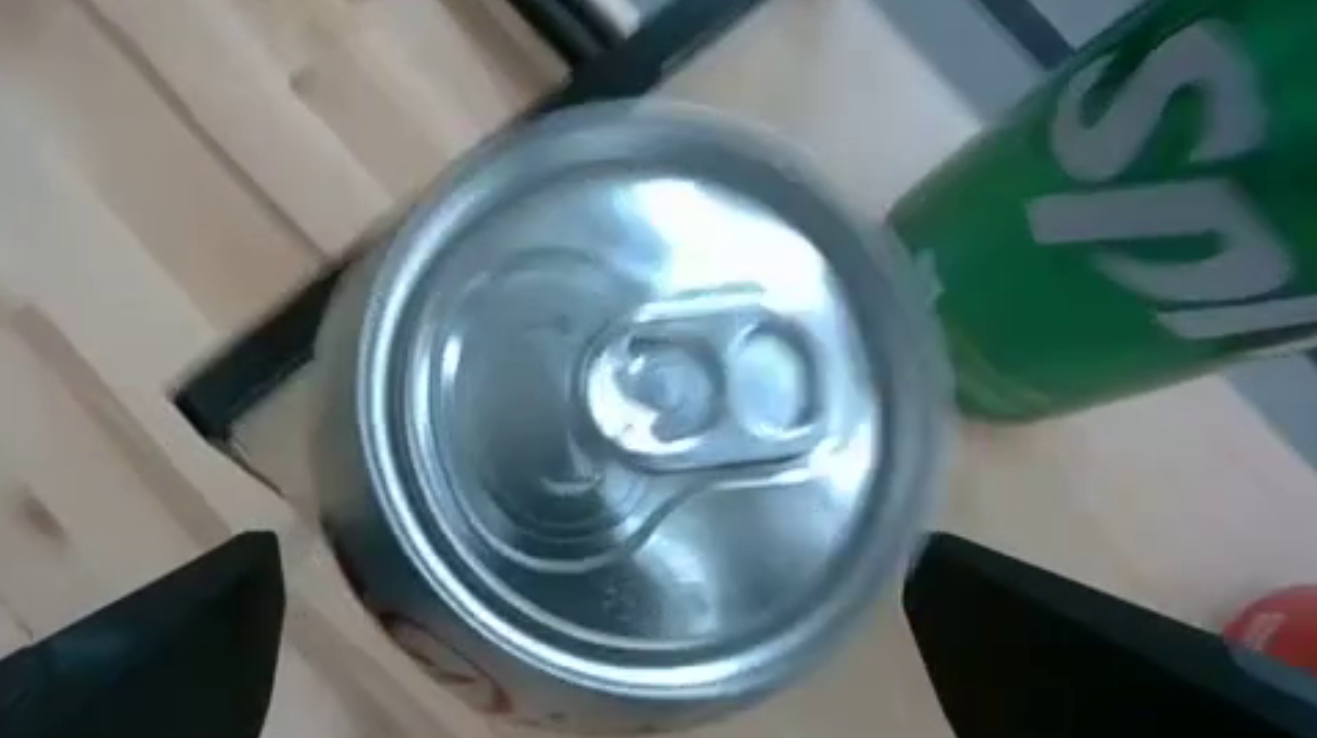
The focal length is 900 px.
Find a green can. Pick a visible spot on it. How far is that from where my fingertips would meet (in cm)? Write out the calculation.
Where the fingertips would meet: at (623, 579), depth ≈ 10.9 cm
Green can: at (1166, 227), depth ≈ 13.3 cm
Forward = object depth - fingertip depth = 13.3 - 10.9 = 2.4 cm
Right of the fingertips ≈ 8.4 cm
Down from the fingertips ≈ -4.8 cm
Total distance = √(forward² + right² + down²) = √(2.4² + 8.4² + (-4.8)²) = 10.0 cm
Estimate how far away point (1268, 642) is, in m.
0.20
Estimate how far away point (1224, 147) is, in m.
0.12
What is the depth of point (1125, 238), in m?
0.14
